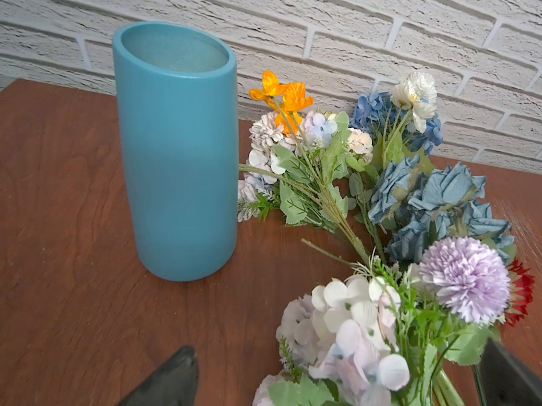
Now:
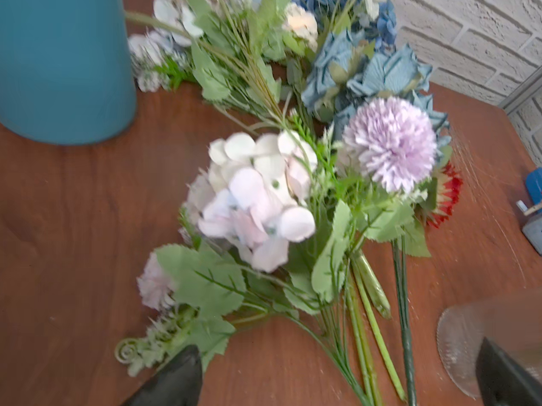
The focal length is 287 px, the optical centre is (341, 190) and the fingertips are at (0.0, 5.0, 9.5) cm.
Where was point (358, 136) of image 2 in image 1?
[435, 276]
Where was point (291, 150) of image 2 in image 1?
[379, 295]
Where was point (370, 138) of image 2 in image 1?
[447, 279]
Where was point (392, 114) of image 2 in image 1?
[465, 258]
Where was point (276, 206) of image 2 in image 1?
[373, 352]
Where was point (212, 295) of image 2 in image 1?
out of view
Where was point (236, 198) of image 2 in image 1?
[341, 349]
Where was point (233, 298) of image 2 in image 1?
out of view
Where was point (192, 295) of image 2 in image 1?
out of view
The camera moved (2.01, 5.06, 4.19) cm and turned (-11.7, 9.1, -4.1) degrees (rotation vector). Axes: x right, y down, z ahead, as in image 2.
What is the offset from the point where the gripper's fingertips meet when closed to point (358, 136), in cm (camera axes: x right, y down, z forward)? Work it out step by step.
Same point in image 1: (435, 276)
Lens distortion: small, but non-square pixels can throw off triangulation
Depth ≈ 18.6 cm
Right of the camera ≈ 1.1 cm
Down from the camera ≈ -3.3 cm
From the fingertips = (right, down, depth) − fingertips = (1.1, -3.3, 18.6) − (0.0, 5.0, 9.5) = (1.1, -8.3, 9.1) cm
Would closing now pinch that exact spot? no
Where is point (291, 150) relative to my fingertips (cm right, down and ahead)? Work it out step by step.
Same point in image 1: (379, 295)
Lens distortion: small, but non-square pixels can throw off triangulation
Depth ≈ 17.4 cm
Right of the camera = (x − centre x) × depth / focal length = (291 − 341) × 17.4 / 287 = -3.0 cm
Down from the camera = (y − centre y) × depth / focal length = (150 − 190) × 17.4 / 287 = -2.4 cm
From the fingertips = (right, down, depth) − fingertips = (-3.0, -2.4, 17.4) − (0.0, 5.0, 9.5) = (-3.0, -7.4, 7.9) cm
Would closing now pinch that exact spot? no
